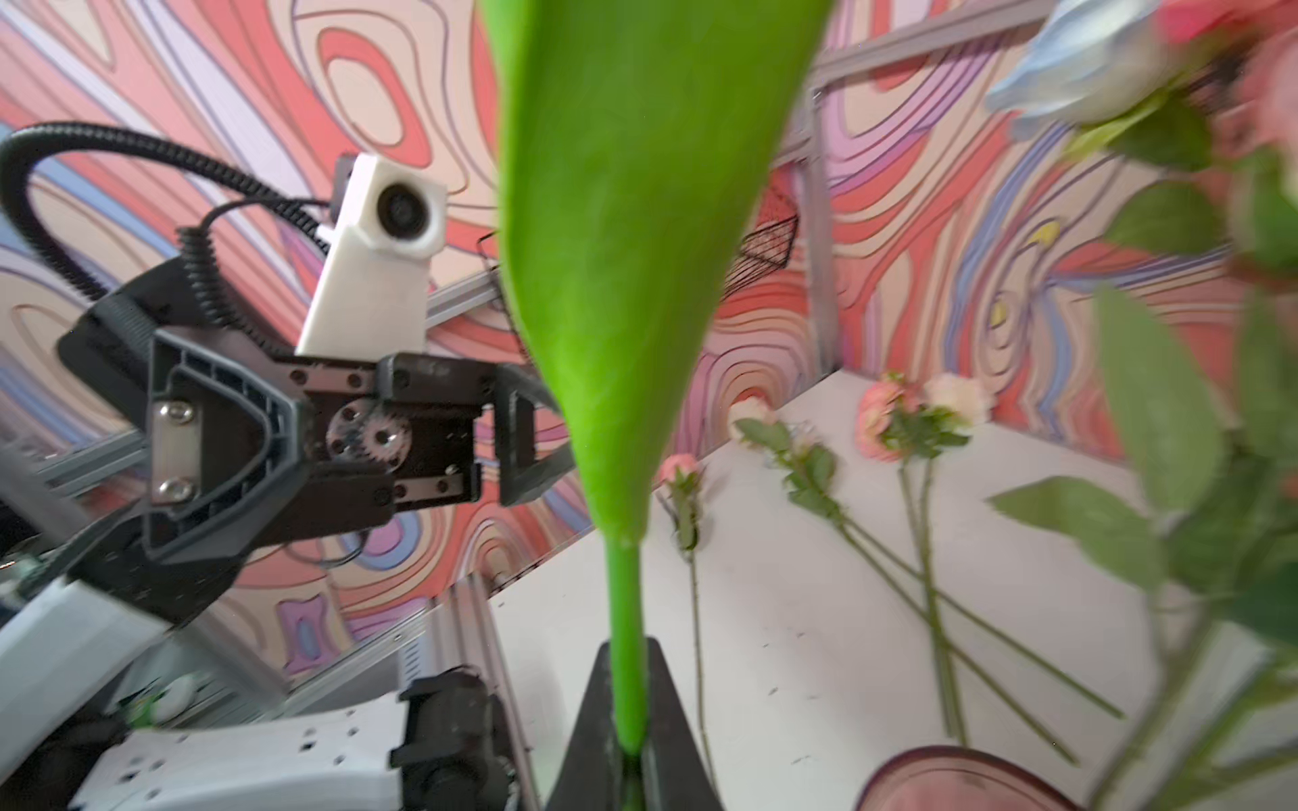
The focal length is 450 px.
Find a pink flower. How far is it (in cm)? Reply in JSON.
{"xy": [885, 395], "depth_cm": 65.5}
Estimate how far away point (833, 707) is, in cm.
41.4
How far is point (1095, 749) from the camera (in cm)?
34.2
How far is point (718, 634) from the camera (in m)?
0.50
